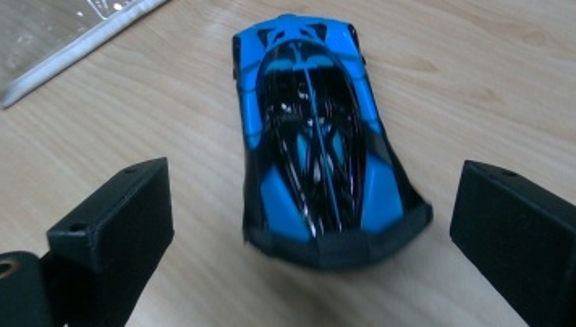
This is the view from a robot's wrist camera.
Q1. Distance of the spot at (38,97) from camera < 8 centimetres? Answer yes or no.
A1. no

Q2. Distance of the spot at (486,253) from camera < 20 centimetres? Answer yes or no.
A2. yes

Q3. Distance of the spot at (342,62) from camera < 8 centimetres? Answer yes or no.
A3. no

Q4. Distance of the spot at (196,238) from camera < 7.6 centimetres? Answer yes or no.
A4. no

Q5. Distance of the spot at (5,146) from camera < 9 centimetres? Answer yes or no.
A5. no

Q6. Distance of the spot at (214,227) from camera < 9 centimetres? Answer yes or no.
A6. no

